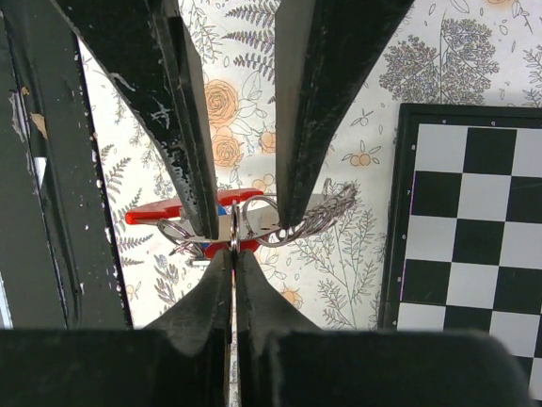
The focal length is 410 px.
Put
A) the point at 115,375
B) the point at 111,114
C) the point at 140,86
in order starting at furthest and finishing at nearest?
the point at 111,114 → the point at 140,86 → the point at 115,375

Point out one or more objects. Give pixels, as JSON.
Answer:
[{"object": "thin metal ring", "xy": [233, 232]}, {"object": "blue key tag", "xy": [221, 211]}]

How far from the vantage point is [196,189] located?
108 millimetres

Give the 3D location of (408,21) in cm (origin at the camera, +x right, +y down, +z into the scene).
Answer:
(10.9, -14.5, 33.3)

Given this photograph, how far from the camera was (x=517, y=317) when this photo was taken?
33.6 centimetres

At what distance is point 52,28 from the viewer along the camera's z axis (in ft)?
1.131

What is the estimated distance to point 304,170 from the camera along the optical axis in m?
0.106

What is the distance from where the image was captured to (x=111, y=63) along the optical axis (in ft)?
0.250

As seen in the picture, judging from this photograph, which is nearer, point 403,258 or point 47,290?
point 403,258

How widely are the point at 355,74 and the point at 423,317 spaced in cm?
30.2

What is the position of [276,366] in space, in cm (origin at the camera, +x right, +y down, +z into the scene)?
(0.0, 1.4, 3.5)

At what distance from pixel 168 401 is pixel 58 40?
0.393m

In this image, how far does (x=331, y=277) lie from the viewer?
1.184 ft

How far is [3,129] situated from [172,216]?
279mm

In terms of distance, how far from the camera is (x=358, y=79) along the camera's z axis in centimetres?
8.6

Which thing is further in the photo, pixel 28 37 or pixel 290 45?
pixel 28 37

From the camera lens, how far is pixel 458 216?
12.97 inches

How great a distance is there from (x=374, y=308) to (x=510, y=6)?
263 mm
